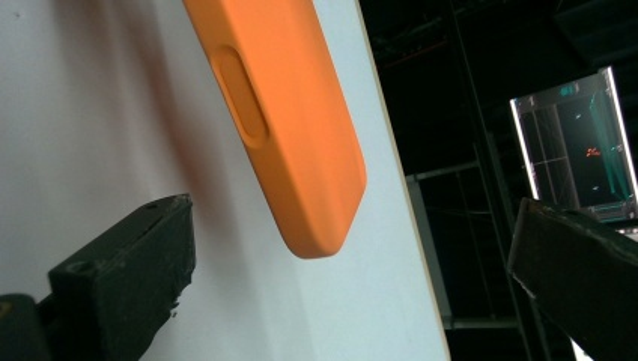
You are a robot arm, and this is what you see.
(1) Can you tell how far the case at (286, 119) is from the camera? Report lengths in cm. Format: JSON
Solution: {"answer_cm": 8.8}
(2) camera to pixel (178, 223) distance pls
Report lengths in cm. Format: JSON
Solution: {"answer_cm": 7.4}
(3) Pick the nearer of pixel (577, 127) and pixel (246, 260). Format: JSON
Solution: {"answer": "pixel (246, 260)"}
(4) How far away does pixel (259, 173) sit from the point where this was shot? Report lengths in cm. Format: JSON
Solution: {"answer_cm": 8.6}
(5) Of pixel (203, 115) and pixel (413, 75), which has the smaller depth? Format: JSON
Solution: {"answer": "pixel (203, 115)"}
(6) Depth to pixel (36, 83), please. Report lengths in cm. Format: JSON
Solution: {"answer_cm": 10.9}
